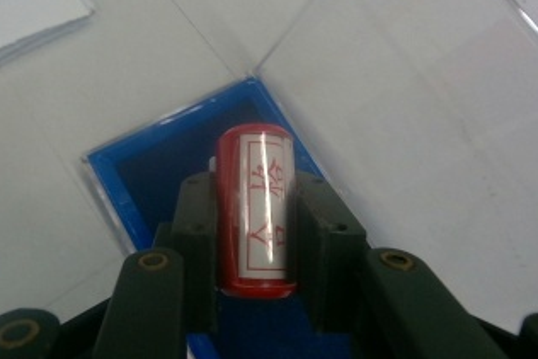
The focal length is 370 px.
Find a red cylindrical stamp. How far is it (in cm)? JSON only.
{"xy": [256, 159], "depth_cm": 9.5}
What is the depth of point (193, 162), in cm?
15.6
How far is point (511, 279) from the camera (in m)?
0.173
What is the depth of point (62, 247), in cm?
15.4
